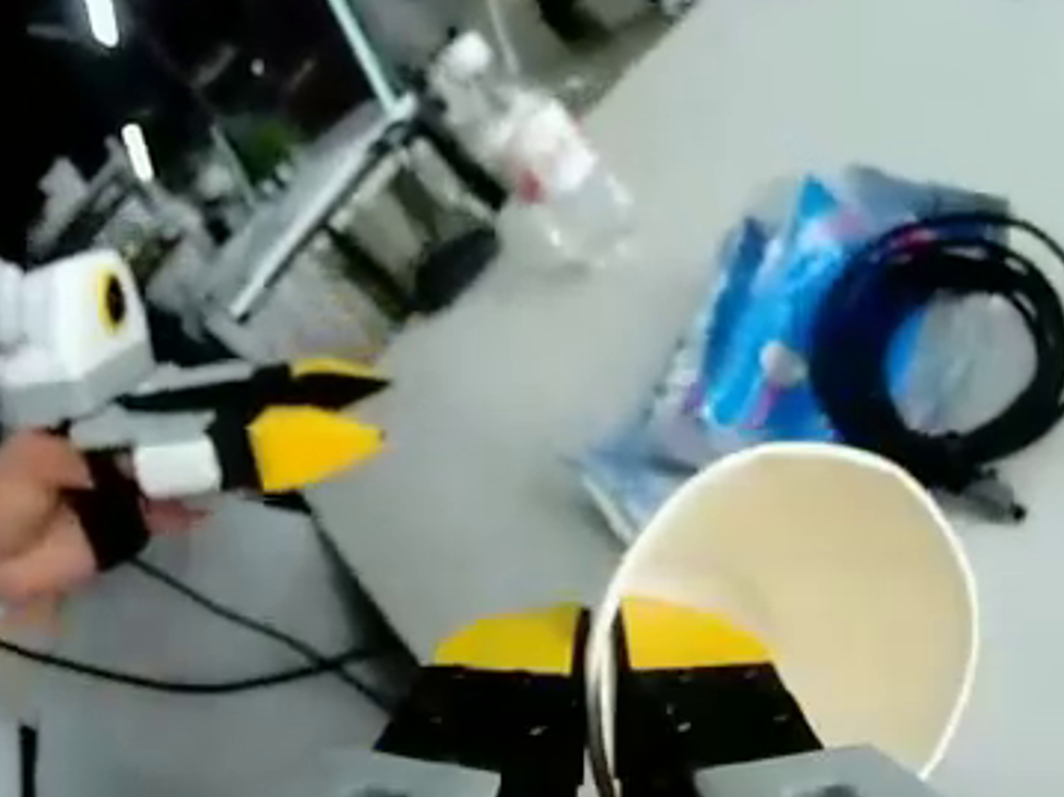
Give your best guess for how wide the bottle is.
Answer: 2.3 in
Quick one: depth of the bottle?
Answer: 14.4 in
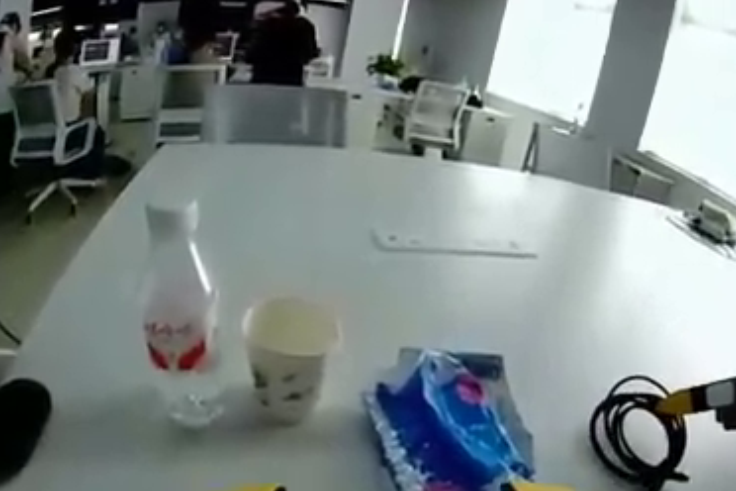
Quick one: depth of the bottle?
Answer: 9.2 in
